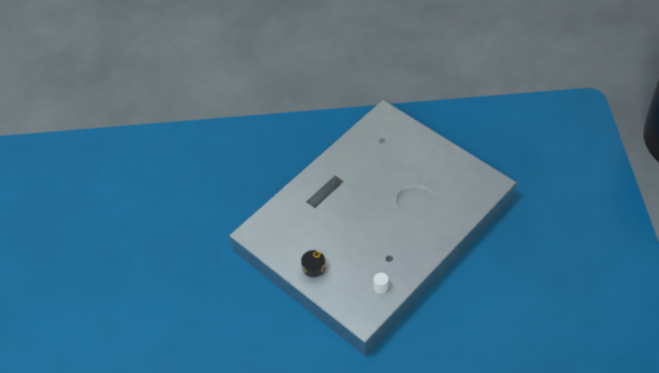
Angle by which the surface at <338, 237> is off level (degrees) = 0
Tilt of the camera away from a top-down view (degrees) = 37
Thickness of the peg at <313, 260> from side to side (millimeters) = 14
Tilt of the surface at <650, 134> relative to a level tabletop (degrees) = 86
